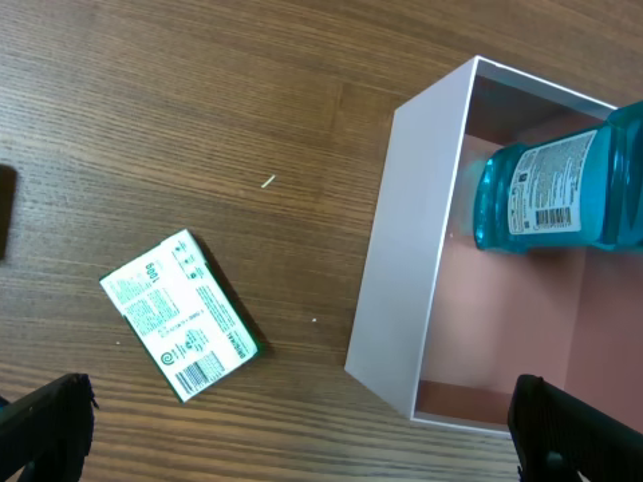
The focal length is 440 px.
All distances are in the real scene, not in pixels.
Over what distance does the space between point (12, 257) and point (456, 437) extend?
0.322 m

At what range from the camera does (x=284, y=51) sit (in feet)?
0.969

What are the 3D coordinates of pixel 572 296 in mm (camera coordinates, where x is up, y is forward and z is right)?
(-45, 357, 202)

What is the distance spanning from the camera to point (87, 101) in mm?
259

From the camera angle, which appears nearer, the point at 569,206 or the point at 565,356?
the point at 569,206

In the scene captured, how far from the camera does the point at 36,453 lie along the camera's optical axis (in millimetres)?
74

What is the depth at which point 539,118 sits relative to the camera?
28.3 centimetres

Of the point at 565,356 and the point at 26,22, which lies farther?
the point at 565,356

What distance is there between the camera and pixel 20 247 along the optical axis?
246 millimetres

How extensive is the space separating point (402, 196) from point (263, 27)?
148 millimetres

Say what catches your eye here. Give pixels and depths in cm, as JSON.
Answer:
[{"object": "box", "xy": [182, 317], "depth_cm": 24.5}]

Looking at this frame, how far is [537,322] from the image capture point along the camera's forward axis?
0.347 m

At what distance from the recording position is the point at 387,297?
0.854 ft

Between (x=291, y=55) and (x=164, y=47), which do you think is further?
(x=291, y=55)

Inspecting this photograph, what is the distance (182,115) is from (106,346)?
151 millimetres

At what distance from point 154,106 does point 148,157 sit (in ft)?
0.108

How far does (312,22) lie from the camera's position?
0.302 m

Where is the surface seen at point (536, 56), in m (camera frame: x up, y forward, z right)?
(0.148, 0.355, 0.173)
